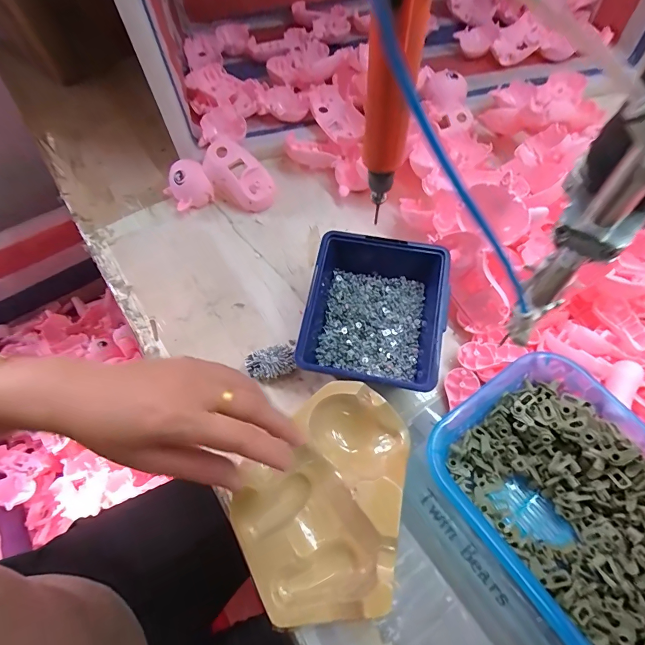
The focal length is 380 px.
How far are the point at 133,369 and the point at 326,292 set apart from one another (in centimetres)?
24.3

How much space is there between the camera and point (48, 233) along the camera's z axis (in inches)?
36.95

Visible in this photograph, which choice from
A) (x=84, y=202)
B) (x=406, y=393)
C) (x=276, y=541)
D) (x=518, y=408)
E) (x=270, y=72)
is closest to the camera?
(x=276, y=541)

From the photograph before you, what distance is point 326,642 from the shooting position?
310 mm

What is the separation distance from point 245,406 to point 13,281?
1059 millimetres

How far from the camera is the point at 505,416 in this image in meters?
0.37

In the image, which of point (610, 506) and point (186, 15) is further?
point (186, 15)

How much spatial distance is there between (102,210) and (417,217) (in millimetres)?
470

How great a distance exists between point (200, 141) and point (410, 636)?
0.66 m

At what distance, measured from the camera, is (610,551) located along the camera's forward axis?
1.036 ft

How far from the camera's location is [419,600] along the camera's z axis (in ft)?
1.07

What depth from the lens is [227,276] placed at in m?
0.51

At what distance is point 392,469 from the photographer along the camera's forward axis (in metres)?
0.35

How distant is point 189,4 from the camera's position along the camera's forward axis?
0.70 m

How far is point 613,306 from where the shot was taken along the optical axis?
16.15 inches

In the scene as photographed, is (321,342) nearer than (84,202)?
Yes

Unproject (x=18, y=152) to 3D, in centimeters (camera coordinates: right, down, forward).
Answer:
(-68.6, -38.2, 84.6)

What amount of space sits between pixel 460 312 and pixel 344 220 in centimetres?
21.3

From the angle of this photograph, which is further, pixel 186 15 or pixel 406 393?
pixel 186 15

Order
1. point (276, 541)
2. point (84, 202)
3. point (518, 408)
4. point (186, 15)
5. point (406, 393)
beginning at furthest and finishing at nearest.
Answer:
point (186, 15), point (84, 202), point (406, 393), point (518, 408), point (276, 541)

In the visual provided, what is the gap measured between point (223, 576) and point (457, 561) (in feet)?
1.04

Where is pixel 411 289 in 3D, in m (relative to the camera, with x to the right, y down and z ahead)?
(0.106, -0.039, 0.446)

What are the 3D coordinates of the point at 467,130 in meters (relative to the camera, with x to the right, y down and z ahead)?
(0.224, -0.298, 0.581)
